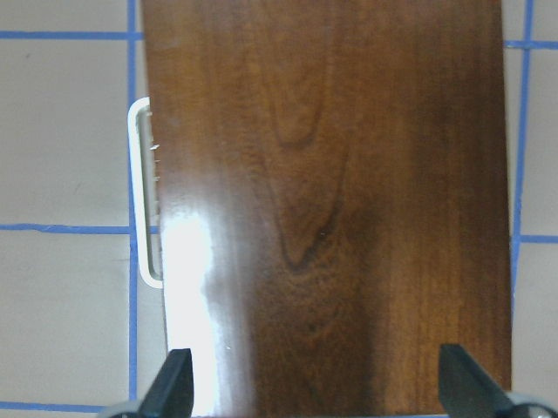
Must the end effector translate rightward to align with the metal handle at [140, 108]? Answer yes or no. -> no
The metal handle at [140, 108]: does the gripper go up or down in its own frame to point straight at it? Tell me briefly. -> Shift up.
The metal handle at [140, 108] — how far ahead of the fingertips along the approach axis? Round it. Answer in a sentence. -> The fingertips would come level with the metal handle at [140, 108] after a forward move of 0.23 meters.
